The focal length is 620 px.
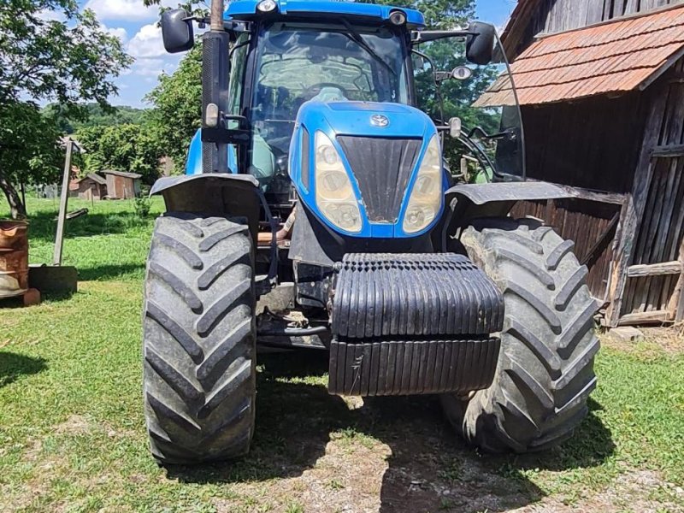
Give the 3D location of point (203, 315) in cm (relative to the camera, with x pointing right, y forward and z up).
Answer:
(-60, 271, -25)

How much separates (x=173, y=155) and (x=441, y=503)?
54.8 feet

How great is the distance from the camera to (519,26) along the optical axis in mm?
8648

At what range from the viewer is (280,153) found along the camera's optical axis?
3.82 m

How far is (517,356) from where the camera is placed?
9.30 ft

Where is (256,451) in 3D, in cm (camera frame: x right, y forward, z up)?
(-45, 329, -102)

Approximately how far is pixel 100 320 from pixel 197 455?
3.06 meters

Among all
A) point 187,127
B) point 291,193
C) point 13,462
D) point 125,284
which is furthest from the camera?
point 187,127

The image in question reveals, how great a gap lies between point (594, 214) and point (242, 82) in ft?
13.4

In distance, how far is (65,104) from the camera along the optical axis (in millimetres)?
12375

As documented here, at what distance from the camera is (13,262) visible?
19.0 ft

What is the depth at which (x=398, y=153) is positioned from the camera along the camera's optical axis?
296 cm

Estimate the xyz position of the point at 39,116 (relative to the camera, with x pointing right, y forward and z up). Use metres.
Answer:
(-5.42, 11.20, 2.51)

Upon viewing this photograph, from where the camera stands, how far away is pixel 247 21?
3.81 metres

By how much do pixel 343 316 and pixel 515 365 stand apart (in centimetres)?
91

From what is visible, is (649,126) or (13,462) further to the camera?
(649,126)

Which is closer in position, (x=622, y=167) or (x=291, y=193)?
(x=291, y=193)

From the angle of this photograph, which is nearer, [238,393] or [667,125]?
[238,393]

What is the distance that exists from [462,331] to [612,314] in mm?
4159

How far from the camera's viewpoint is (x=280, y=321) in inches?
132

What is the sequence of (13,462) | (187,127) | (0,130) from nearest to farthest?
(13,462) → (0,130) → (187,127)

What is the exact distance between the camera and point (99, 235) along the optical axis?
11.0m

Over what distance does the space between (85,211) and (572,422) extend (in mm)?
7365
